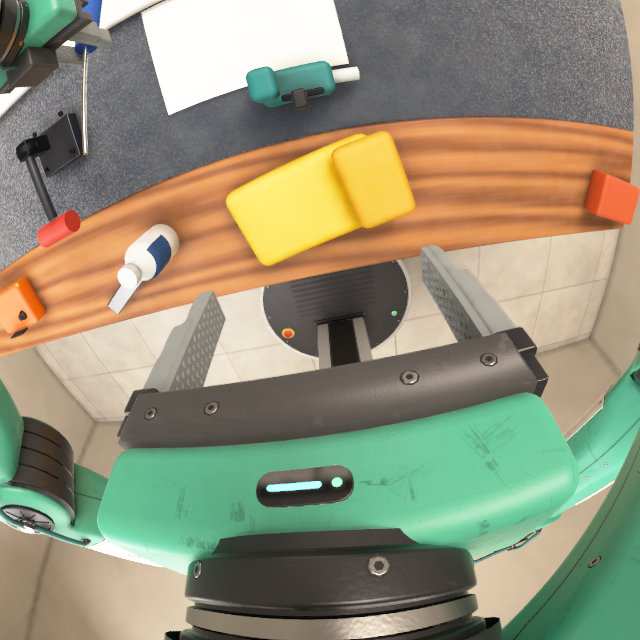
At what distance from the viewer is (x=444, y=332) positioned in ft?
5.259

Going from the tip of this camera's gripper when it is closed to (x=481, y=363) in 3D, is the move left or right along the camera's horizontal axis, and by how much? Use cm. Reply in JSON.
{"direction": "right", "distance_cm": 4.0}

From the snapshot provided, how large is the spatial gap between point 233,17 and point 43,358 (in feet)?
8.016

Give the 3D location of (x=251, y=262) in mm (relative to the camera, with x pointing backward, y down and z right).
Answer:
(-536, -100, -120)

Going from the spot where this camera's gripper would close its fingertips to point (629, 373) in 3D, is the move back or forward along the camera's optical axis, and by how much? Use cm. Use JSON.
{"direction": "forward", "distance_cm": 3.3}

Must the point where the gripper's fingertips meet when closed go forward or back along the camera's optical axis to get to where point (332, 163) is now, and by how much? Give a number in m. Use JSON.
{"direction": "forward", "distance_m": 0.245}

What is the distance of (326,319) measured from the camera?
1.187 meters

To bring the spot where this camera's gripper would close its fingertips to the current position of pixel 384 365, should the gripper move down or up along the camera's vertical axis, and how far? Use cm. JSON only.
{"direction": "down", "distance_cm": 3.0}

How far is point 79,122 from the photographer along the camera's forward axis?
1.154ft

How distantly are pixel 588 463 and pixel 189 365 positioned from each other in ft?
1.255

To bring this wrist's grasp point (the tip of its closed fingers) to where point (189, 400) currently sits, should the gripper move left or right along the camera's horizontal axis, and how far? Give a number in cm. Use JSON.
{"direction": "left", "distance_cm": 3.5}

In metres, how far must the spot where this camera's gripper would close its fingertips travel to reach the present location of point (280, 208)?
0.324

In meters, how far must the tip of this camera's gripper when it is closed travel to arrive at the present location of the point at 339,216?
0.325

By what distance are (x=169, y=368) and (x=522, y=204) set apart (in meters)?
0.608

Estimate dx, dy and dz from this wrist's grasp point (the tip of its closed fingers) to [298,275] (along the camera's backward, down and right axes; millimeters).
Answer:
(-391, -60, -37)

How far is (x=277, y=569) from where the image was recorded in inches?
1.40

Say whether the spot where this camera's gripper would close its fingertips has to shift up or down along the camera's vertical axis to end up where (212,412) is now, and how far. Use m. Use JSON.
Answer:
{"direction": "down", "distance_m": 0.043}

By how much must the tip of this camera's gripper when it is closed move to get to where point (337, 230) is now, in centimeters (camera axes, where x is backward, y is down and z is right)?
(-30.7, -11.9, 2.8)

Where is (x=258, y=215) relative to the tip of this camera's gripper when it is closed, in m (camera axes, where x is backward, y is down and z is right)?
(-0.288, -0.139, -0.091)

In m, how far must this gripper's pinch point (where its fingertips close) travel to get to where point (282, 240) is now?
0.336
